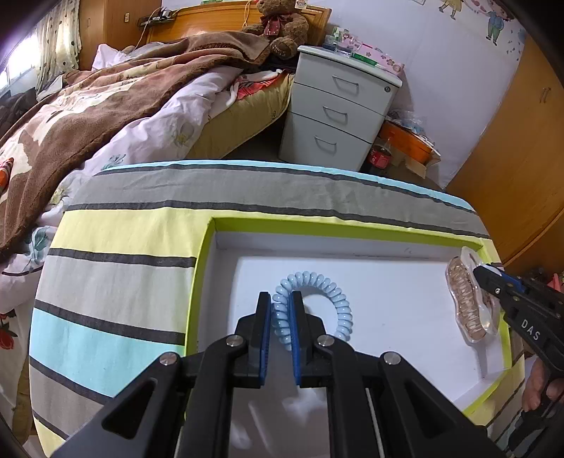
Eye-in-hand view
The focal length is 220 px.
Operator: Depth estimate for point (423, 189), please.
1: 24.6 centimeters
2: 41.4 centimeters
Robot: 1
Operator: am i right that point (158, 241) is further from camera than point (290, 116)
1: Yes
2: No
Robot: 2
Operator: Compute the depth of point (442, 360) in camera coordinates.
1: 12.2 centimeters
2: 7.7 centimeters
Robot: 1
Operator: Which of the two, point (315, 209) or point (141, 79), is further from the camera?
1: point (141, 79)
2: point (315, 209)
Robot: 1
